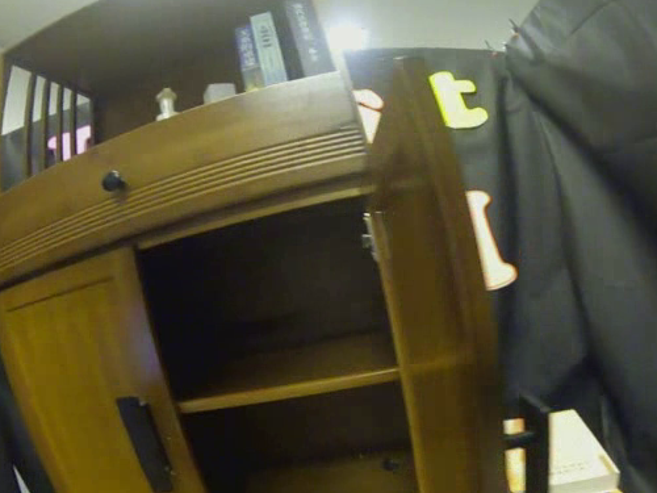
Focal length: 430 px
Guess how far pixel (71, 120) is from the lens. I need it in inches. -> 32.9 inches
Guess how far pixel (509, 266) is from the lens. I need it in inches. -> 43.8 inches
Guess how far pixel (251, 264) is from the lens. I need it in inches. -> 31.5 inches
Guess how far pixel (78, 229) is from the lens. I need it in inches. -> 18.0 inches
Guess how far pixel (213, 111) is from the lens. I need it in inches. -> 18.2 inches
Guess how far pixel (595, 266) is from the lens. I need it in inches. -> 36.7 inches
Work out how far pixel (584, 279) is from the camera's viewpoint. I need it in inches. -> 38.1 inches
